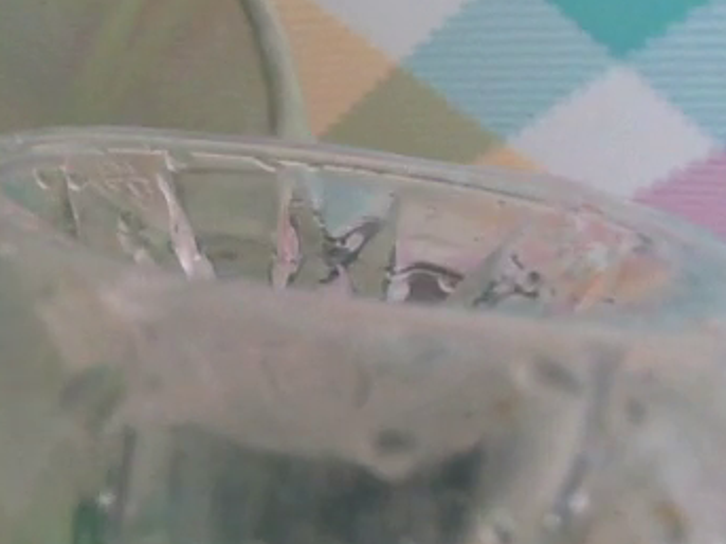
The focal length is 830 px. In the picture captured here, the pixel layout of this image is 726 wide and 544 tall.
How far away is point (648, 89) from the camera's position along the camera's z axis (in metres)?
0.502

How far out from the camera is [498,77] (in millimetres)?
512

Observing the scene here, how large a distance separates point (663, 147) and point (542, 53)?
0.099 meters

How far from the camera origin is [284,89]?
0.885 feet

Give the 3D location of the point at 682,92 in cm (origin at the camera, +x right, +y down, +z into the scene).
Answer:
(17.6, -10.0, 50.1)

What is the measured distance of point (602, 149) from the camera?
1.778 feet

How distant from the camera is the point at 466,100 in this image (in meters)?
0.530

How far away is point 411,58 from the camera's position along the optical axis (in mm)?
512

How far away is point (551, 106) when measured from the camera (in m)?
0.523

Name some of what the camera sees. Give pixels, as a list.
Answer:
- clear bottle [307, 494]

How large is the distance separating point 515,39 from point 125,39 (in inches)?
9.94

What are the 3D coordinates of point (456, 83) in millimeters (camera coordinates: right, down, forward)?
(54, -113, 521)

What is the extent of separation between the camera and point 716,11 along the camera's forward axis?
459 mm
